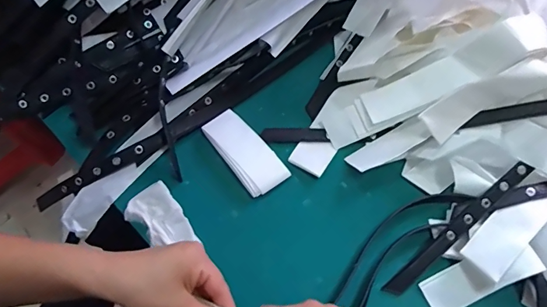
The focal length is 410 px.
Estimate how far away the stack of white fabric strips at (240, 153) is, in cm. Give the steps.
Edges: (218, 115), (274, 187)
Physical size ≈ 11.6 cm
Size in pixels = √((274 - 218)² + (187 - 115)²) = 91 px
Depth = focal length · physical size / size in pixels = 410 · 11.6 / 91 = 52.3 cm
